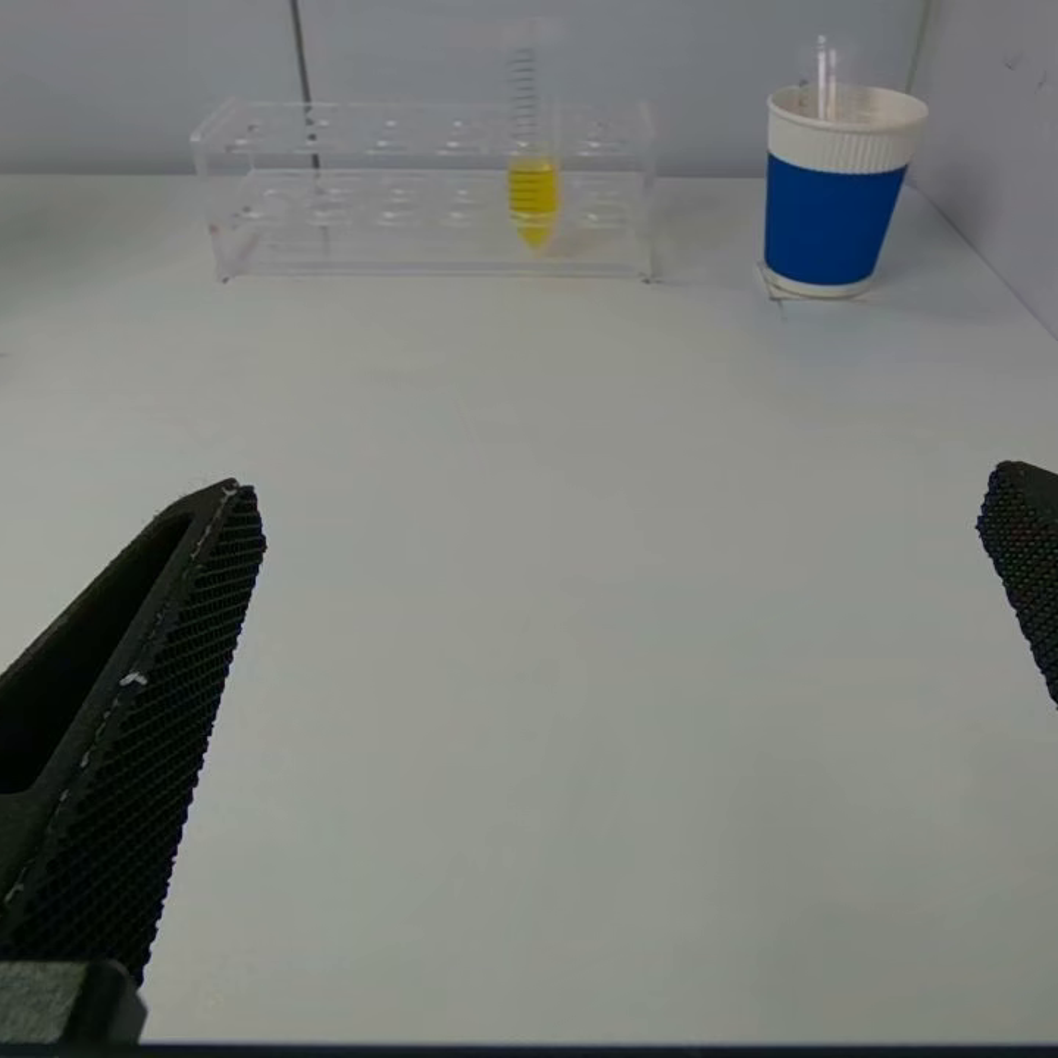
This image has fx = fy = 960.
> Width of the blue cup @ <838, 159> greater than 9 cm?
no
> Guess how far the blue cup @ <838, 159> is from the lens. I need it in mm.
approx. 453 mm
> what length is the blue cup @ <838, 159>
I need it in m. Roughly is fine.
approx. 0.11 m
